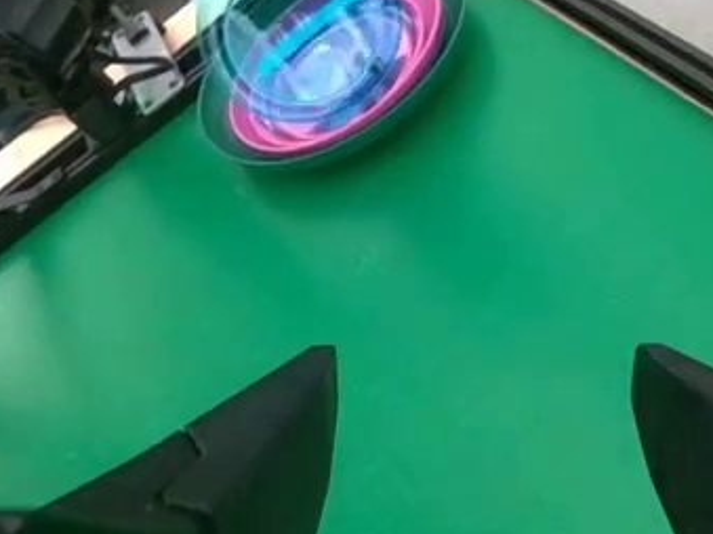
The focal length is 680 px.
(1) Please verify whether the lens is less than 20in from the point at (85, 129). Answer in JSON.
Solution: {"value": false}
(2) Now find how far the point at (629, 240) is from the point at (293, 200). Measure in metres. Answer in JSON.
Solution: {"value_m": 0.263}
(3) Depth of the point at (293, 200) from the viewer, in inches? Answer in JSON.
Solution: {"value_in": 21.2}
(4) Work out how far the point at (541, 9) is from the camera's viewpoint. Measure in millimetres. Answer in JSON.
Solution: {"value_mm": 514}
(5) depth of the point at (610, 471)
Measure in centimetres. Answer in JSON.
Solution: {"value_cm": 32.2}
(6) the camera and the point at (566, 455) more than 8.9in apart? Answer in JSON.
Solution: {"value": true}
